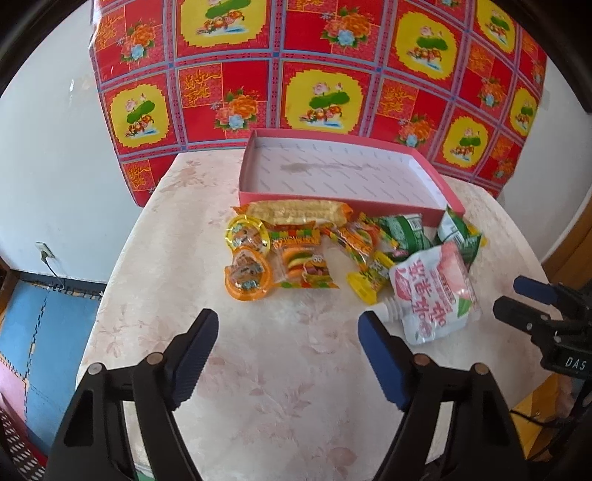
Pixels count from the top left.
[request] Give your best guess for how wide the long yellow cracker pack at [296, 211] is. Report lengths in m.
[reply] ~0.021 metres
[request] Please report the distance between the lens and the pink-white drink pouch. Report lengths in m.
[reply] ~0.147 metres
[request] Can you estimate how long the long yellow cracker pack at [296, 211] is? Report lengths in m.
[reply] ~0.085 metres
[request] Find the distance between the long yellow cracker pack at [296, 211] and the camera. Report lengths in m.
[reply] ~0.185 metres
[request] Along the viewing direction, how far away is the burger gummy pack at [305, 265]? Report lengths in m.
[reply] ~0.168 metres
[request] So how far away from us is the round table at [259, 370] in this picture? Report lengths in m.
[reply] ~0.136 metres
